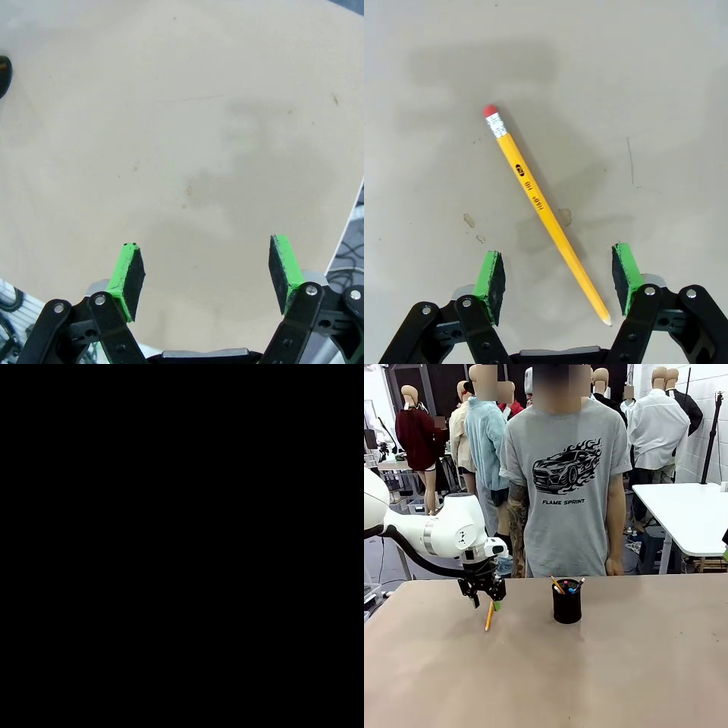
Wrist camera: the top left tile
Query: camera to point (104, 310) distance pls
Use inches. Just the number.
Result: 3.5
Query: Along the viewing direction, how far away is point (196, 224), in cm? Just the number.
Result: 36.1
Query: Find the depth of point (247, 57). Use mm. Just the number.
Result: 314
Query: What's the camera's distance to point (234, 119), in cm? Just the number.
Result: 33.0
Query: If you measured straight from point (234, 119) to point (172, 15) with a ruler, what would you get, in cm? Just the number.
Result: 16.4
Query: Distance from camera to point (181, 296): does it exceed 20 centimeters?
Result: Yes.
